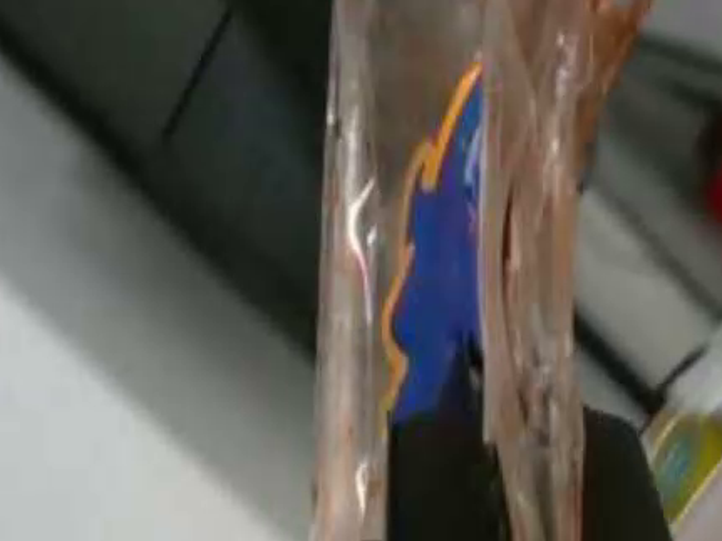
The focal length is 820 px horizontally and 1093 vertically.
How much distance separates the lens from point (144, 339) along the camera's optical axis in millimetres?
866

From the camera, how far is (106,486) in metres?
0.834

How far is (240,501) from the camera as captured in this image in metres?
0.823

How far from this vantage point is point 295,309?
0.847 metres

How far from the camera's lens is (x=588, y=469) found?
4.53 inches

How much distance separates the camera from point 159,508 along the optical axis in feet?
2.716

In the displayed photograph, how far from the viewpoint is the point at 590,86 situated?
12.6 centimetres

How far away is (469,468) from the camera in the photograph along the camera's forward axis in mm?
113

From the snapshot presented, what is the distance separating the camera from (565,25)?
126mm

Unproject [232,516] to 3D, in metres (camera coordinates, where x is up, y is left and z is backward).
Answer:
(-0.186, 0.129, -0.812)
